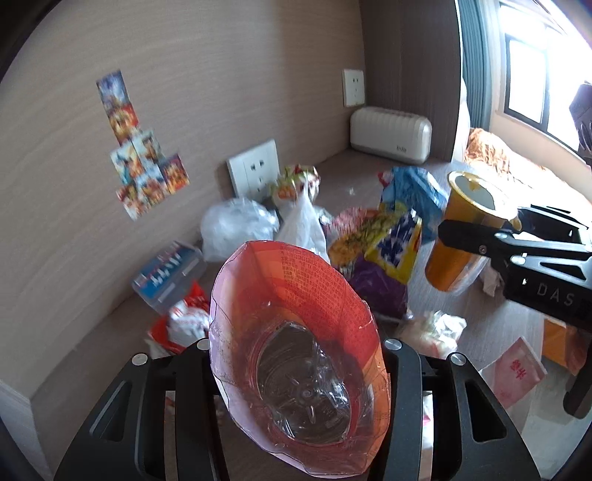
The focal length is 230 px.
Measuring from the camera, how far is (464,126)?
0.882 metres

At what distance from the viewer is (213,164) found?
26.0 cm

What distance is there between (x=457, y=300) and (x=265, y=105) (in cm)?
33.8

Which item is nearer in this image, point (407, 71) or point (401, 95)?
point (407, 71)

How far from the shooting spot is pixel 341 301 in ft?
0.251

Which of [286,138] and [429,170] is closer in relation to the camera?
[286,138]

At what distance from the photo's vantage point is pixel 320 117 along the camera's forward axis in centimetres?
36.9

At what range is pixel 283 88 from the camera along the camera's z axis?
280mm

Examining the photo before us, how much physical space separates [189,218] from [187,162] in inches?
2.80

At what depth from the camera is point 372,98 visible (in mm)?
443

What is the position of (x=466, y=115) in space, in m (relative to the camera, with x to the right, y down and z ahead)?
(1.177, -0.917, 1.044)

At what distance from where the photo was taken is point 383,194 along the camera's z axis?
0.213 m

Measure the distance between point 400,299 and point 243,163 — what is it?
24.7cm

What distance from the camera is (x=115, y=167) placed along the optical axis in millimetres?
167

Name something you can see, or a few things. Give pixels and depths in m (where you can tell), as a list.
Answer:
- red wrapper (181, 322): 0.130 m
- pink pouch (514, 370)
- cup (455, 252): 0.122 m
- orange label (296, 296): 0.081 m

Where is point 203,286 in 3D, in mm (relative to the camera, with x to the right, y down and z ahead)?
(-102, 42, 234)

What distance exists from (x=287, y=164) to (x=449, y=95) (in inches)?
15.10

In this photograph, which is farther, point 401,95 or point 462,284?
point 401,95
